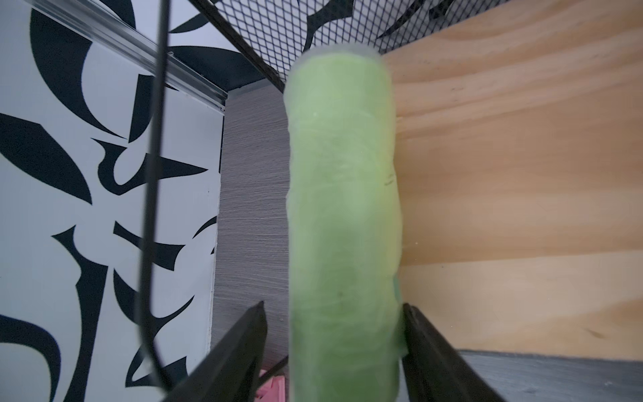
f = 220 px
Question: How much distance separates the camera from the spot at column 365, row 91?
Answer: 8.8cm

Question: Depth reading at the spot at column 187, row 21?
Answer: 31.4cm

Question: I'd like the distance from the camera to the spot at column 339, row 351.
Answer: 7.3cm

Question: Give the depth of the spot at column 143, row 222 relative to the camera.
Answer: 36.7cm

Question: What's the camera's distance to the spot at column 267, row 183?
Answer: 36.9cm

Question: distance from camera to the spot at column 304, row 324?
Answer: 7.8cm

